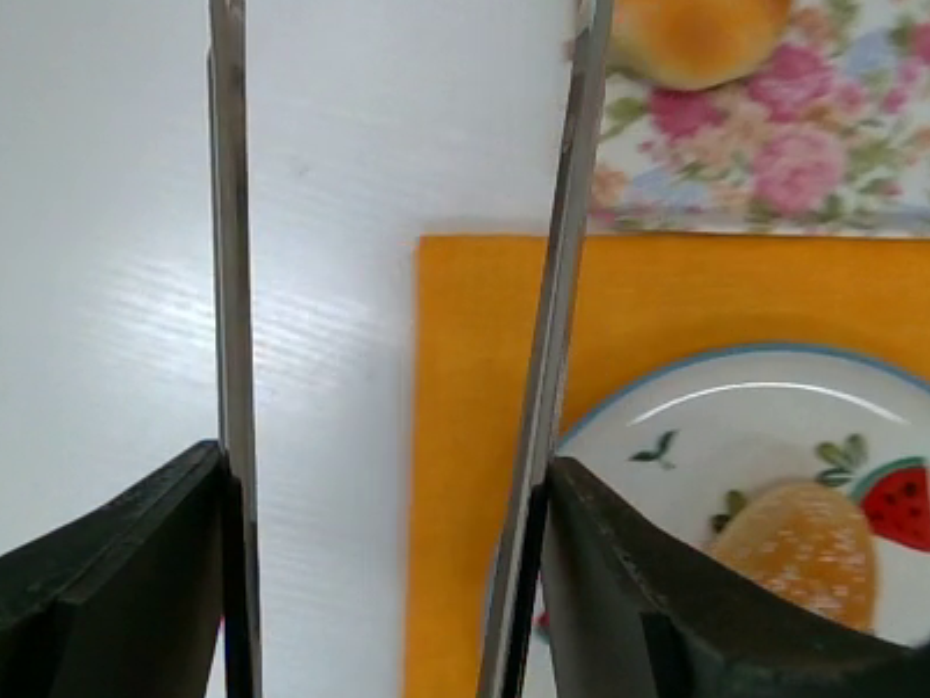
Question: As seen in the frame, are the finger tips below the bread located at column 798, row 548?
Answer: No

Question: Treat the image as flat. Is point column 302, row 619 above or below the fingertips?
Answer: Below

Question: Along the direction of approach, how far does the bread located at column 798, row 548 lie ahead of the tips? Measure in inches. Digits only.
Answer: 2

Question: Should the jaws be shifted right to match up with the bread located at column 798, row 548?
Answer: Yes

